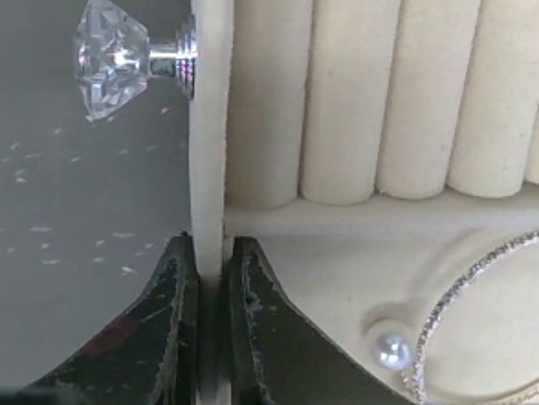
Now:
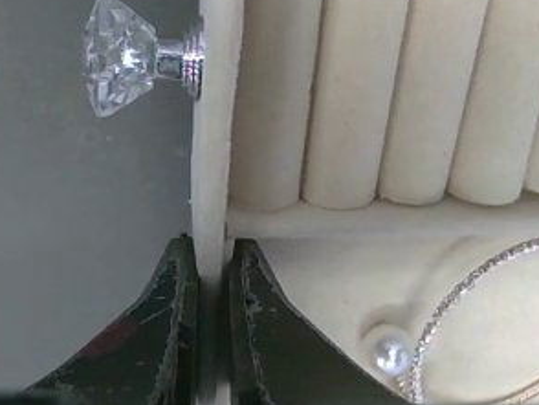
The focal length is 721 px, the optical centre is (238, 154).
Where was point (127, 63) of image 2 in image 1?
moved
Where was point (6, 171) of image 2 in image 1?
out of view
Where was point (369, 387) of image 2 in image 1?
on the gripper
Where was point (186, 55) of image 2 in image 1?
moved
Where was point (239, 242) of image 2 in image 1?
on the gripper
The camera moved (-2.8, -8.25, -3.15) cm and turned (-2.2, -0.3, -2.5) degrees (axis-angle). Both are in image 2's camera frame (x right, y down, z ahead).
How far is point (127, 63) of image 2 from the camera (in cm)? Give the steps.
Same point in image 1: it moved, so can't triangulate
Depth ~ 13.2 cm
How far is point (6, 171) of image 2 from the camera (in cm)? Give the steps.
Same point in image 1: out of view, so can't triangulate
Depth ~ 20.2 cm
